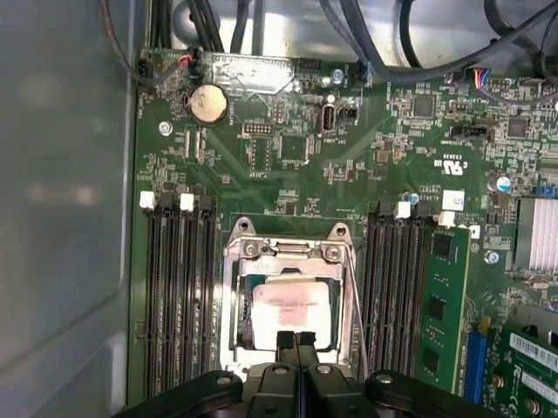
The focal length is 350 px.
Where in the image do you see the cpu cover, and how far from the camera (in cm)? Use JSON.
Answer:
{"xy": [288, 252], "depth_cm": 19.4}

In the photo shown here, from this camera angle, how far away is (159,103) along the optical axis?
0.629ft

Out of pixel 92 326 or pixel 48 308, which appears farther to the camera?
pixel 92 326

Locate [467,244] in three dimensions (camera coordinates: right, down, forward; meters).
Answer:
(0.094, 0.015, 0.169)

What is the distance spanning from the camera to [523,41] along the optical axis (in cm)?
19.2

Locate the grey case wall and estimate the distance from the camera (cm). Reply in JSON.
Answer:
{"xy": [61, 226], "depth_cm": 12.9}

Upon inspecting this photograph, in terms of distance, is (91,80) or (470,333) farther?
(470,333)

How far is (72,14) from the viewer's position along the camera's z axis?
0.128 meters

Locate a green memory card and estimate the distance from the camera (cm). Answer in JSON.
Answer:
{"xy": [440, 305], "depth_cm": 18.4}

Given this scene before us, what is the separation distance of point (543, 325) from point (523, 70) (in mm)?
155

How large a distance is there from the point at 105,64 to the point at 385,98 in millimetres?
147

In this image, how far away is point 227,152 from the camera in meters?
0.195

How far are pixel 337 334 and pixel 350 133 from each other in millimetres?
117

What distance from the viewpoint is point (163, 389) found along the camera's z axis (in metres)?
0.199

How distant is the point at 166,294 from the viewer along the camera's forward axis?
0.196 metres

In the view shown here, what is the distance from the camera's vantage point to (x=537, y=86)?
0.202m

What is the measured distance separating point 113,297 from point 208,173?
0.272 ft

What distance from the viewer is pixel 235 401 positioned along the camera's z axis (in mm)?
103

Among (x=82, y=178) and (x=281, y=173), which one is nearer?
(x=82, y=178)

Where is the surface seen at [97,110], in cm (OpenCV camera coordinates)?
(-8.0, -4.6, 15.2)
